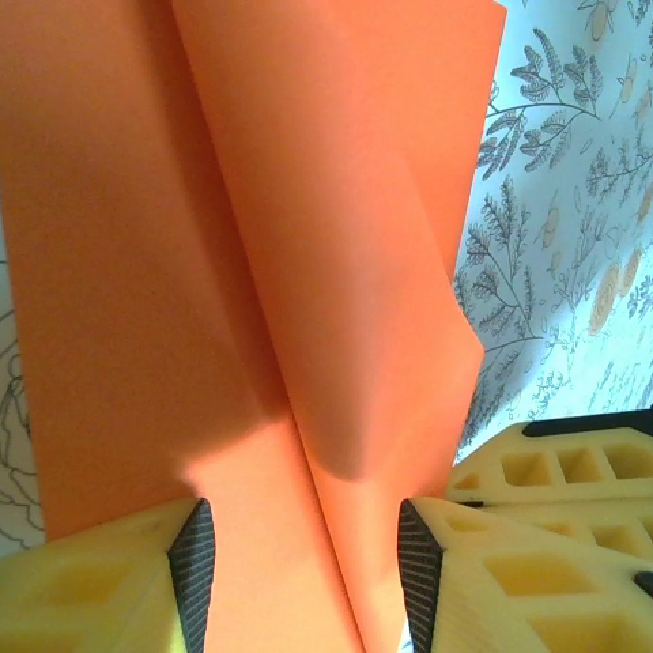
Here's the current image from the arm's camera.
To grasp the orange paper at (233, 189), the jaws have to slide left.
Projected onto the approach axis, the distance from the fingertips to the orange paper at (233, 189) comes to 9 mm.
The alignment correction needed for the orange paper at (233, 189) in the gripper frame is 11 mm left and 56 mm up.
